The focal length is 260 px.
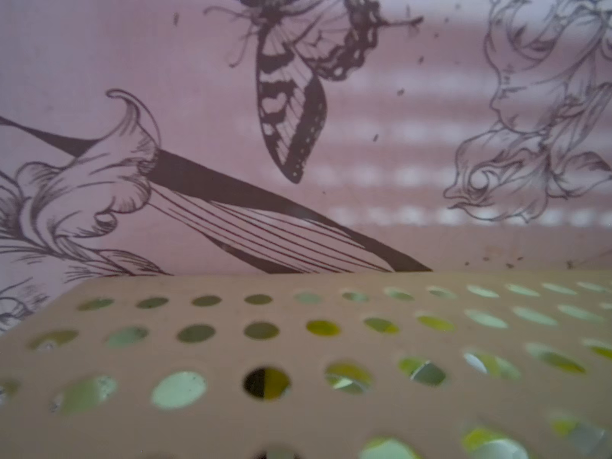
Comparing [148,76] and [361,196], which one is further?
[361,196]

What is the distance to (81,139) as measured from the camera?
0.240ft

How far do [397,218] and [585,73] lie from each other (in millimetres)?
87

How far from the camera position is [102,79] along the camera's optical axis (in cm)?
7.1

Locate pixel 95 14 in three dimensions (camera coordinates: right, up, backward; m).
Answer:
(-0.061, 0.058, -0.067)

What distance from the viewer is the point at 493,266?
11.9 centimetres

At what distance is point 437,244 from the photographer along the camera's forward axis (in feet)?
0.36

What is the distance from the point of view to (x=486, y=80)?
0.326 ft

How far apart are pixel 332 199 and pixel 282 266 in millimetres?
30

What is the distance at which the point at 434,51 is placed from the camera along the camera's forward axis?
9.3cm

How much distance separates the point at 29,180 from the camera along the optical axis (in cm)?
7.2

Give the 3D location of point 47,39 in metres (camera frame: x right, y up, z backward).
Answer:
(-0.075, 0.051, -0.066)

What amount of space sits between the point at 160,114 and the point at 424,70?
0.295 ft

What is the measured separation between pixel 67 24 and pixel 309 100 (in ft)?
0.24

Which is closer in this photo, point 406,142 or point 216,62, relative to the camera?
point 216,62

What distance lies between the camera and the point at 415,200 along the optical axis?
0.340 feet

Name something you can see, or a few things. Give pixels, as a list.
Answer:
- perforated wall (284, 349)
